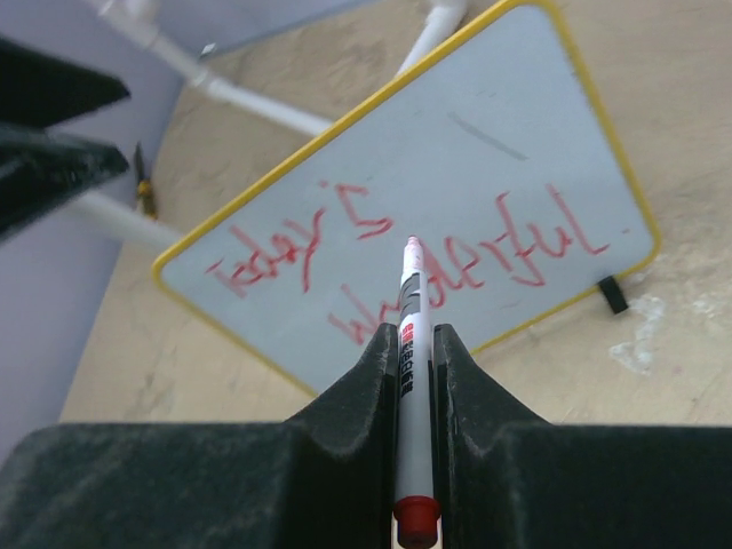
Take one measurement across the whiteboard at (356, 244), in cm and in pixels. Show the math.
Physical span: about 29.2 cm
Opposite edges: (209, 321), (604, 117)
Span in pixels = sqrt((604 - 209)^2 + (321 - 117)^2) = 445 px
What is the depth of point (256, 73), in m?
0.75
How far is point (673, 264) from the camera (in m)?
0.37
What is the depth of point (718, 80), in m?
0.40
